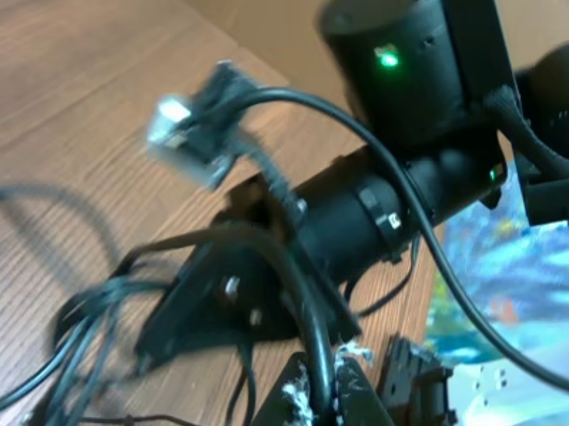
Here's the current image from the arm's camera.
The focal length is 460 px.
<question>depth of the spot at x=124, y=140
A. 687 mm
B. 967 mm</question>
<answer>A</answer>
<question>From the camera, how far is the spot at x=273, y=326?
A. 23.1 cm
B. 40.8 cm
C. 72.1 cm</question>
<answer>A</answer>
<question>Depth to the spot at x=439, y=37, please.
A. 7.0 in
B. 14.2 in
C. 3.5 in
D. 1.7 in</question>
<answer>A</answer>
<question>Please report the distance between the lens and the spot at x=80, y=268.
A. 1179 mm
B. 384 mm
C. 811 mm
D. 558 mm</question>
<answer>D</answer>
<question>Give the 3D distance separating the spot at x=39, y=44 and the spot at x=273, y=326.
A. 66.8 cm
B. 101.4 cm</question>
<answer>A</answer>
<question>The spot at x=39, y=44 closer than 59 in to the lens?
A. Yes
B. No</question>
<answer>A</answer>
